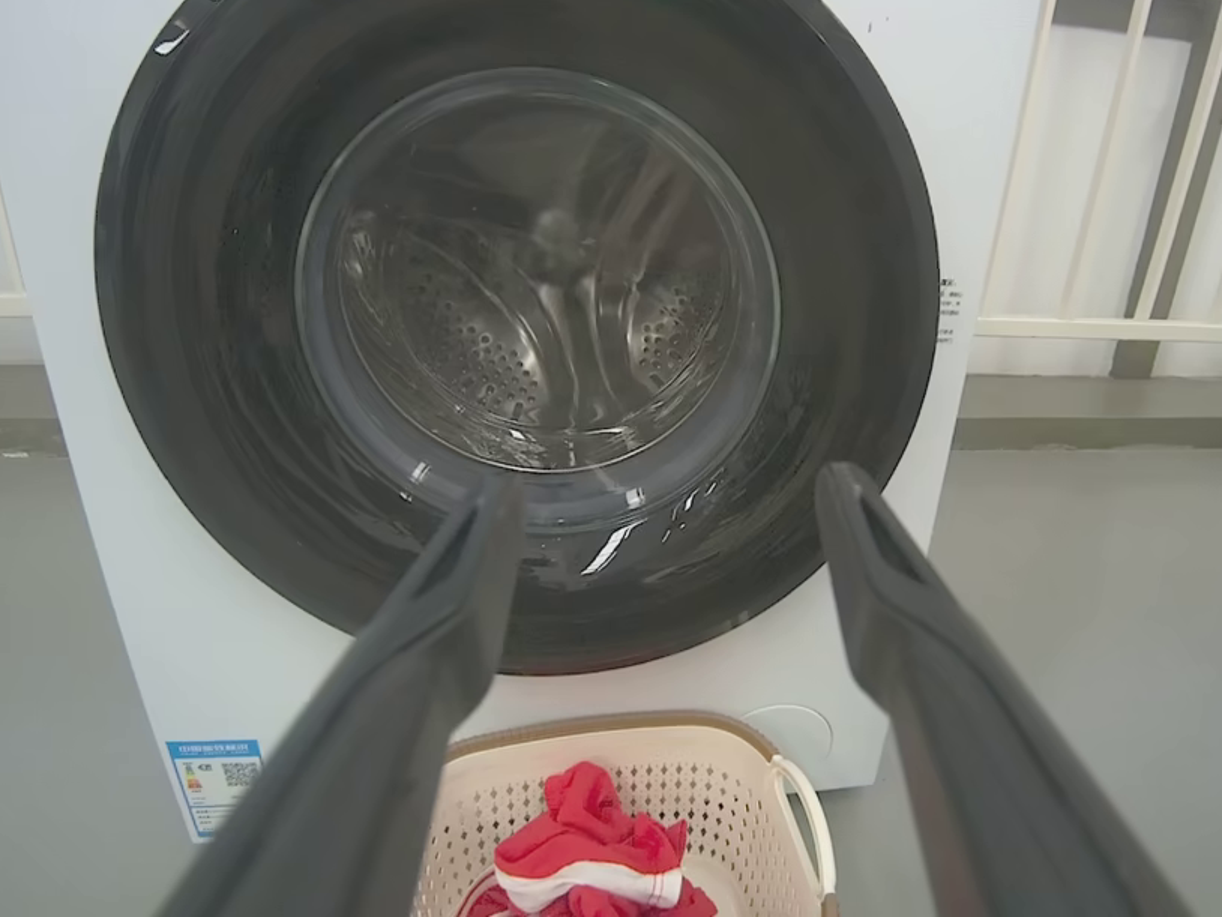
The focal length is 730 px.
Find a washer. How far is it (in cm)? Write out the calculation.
Location: (505, 126)
Edges: (35, 311), (975, 311)
Span in pixels = 975 - 35 = 940 px
True span ~ 58.9 cm
Distance = focal length * true span / span in pixels = 730 * 58.9 / 940 = 45.7 cm
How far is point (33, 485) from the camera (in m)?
1.11
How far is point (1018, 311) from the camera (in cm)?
165.8
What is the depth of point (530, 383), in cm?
52.2
